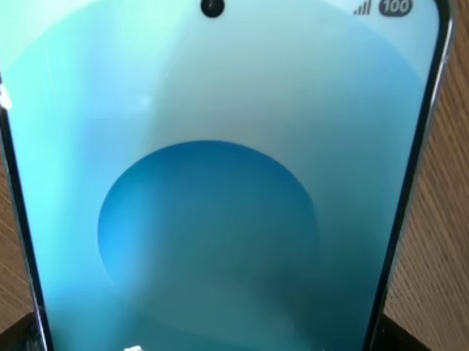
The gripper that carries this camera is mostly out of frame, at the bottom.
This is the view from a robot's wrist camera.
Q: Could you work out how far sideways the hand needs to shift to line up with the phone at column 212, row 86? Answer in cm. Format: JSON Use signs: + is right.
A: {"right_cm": 0.1}
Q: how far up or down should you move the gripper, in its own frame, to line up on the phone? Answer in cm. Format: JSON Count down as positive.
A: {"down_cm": -5.7}
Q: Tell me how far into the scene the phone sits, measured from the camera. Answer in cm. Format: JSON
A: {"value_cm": 6.6}
